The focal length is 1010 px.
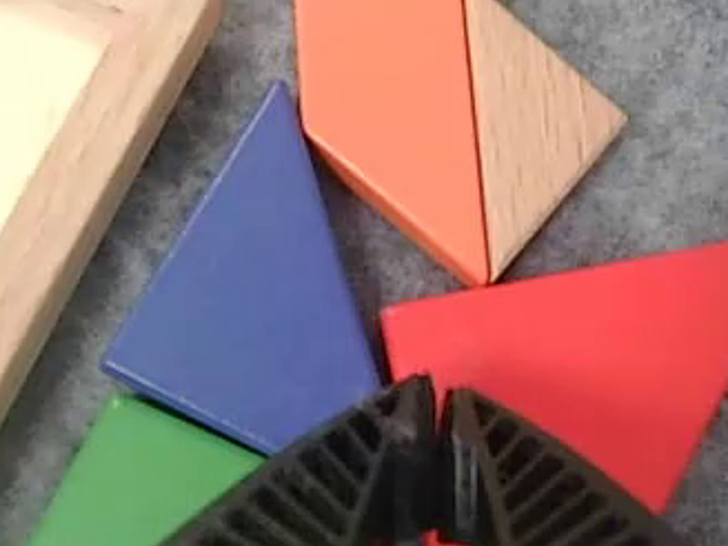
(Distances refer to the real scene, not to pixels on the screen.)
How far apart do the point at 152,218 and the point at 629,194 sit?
74 millimetres

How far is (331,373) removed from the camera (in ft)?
0.466

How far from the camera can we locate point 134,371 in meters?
0.140

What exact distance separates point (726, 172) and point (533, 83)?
3.6 centimetres

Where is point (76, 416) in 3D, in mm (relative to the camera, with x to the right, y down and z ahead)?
(-39, 20, 147)

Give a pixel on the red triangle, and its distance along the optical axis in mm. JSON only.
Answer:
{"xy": [633, 340], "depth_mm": 146}

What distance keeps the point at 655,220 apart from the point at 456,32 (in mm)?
44

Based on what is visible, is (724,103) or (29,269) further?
(724,103)

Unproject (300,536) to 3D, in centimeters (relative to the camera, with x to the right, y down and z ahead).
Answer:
(-0.6, 2.7, 10.6)

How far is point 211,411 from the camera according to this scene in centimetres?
13.9

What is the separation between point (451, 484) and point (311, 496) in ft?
0.062

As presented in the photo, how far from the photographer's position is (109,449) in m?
0.136

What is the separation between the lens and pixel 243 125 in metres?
0.156

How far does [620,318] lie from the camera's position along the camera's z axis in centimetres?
14.7

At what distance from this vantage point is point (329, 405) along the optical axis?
141mm

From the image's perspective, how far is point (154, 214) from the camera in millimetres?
153
